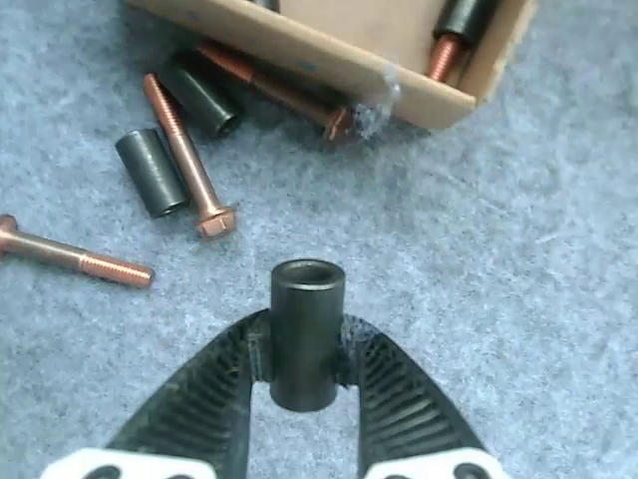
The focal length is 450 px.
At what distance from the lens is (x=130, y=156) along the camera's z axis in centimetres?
18.8

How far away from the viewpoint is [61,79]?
0.200 metres

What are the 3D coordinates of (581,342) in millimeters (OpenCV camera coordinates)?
(112, 46, 202)

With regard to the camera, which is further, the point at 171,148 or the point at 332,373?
the point at 171,148

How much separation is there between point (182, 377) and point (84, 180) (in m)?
0.147

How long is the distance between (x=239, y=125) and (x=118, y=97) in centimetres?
5.5

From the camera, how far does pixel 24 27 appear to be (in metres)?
0.198

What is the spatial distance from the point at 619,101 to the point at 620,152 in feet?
0.072

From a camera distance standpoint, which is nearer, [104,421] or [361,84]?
[361,84]

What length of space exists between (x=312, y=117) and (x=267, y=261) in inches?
2.61

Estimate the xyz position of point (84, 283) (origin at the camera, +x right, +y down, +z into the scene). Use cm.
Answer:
(-11.2, 2.0, 20.6)

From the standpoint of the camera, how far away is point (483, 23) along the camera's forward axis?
0.594 feet

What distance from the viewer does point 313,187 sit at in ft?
0.658

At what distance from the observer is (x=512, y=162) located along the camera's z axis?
0.648 ft

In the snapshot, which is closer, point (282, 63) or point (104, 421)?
point (282, 63)

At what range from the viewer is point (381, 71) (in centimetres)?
14.5

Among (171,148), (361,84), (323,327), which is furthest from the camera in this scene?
(171,148)

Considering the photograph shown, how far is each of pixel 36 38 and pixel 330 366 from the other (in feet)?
0.652

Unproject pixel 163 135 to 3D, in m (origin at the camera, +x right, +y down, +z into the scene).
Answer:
(-0.074, -0.046, 0.199)

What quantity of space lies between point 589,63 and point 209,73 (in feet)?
0.532

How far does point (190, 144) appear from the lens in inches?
7.63

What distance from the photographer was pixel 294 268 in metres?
0.112

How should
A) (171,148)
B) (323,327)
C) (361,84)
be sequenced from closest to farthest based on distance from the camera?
1. (323,327)
2. (361,84)
3. (171,148)
